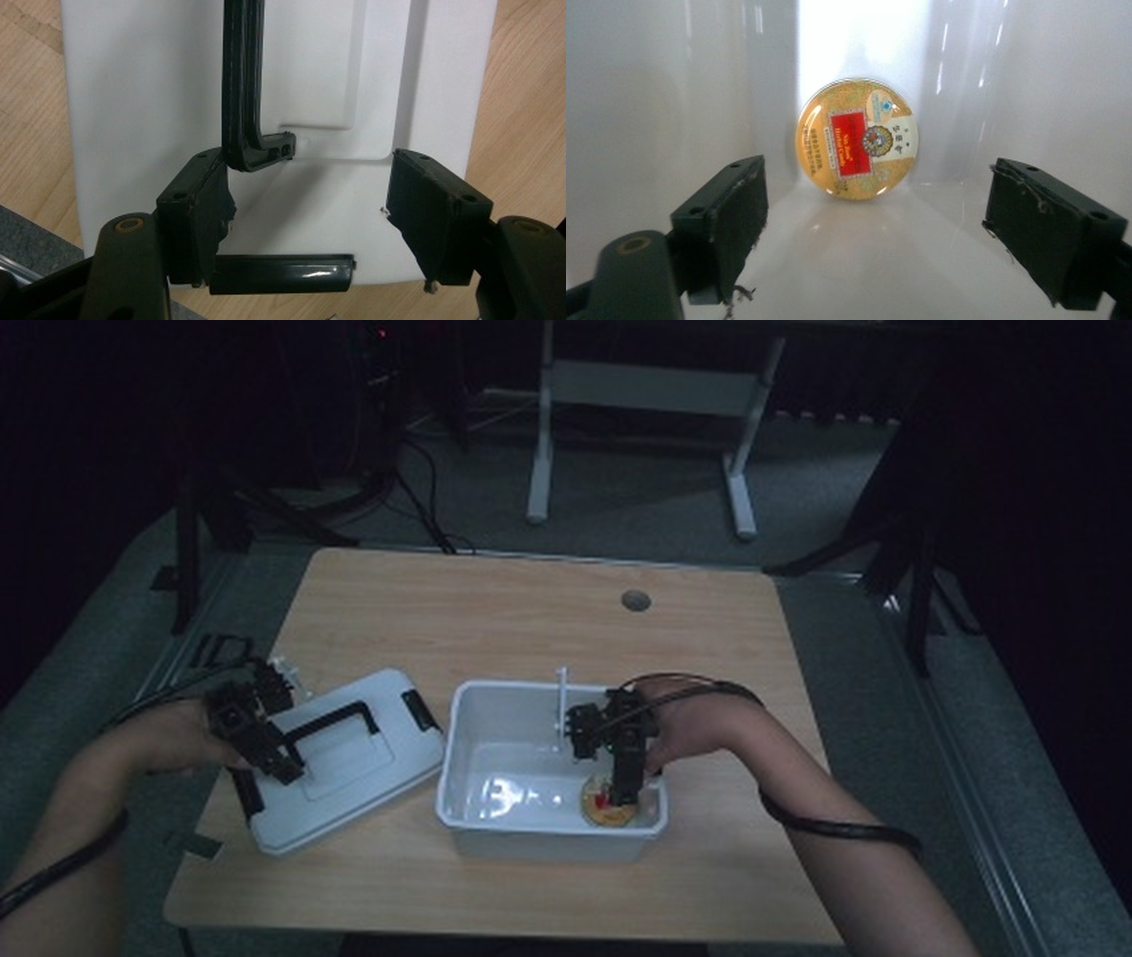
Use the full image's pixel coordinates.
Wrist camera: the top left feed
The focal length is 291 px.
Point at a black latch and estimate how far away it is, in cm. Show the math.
Location: (280, 274)
Edges: (283, 255), (283, 293)
Span in pixels = 293 − 255 = 38 px
Physical span ≈ 1.8 cm
Depth = focal length × physical span ÷ span in pixels = 291 × 1.8 ÷ 38 = 13.8 cm
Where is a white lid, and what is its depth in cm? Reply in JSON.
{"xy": [133, 100], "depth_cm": 12.4}
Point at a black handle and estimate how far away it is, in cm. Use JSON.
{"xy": [242, 86], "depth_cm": 8.0}
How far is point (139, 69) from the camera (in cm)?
12.2
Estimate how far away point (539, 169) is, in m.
0.171
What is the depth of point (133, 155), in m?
0.128
